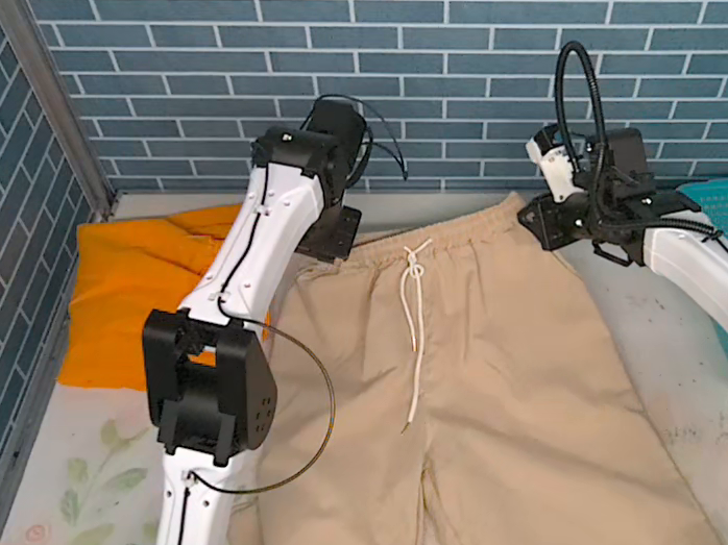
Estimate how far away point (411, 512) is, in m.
0.88
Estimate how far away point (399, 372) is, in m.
0.99
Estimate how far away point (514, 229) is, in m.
1.05
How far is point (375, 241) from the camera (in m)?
1.01
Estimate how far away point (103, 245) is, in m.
1.12
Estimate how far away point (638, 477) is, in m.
0.92
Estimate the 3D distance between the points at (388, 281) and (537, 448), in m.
0.29
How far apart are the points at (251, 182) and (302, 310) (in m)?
0.37
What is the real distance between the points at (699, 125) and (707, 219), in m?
0.47
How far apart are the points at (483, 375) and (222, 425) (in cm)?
43.5
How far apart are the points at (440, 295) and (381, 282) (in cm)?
8.5
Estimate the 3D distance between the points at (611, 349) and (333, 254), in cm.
38.5
